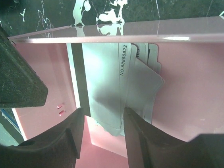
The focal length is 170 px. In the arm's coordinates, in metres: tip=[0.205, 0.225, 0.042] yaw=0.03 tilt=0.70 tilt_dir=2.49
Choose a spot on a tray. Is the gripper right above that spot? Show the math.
Tray: at (195, 91)
Where the gripper would land: (105, 102)
Gap right in the image ≈ 0.070 m
Gap up in the image ≈ 0.026 m
Image right, in the arm's axes = (cos(yaw), sin(yaw)) = (cos(0.03), sin(0.03)) = (1.000, 0.030)
Image up, in the arm's axes = (-sin(yaw), cos(yaw)) = (-0.030, 1.000)
Move = gap right * image right + gap up * image up = 0.070 * (1.000, 0.030) + 0.026 * (-0.030, 1.000) = (0.069, 0.028) m
Goal = tip + move = (0.205, 0.225) + (0.069, 0.028) = (0.274, 0.253) m
Distance to move = sqrt(0.069^2 + 0.028^2) = 0.074 m
Lined up (within 0.02 m)? 0.074 >= 0.02, so no
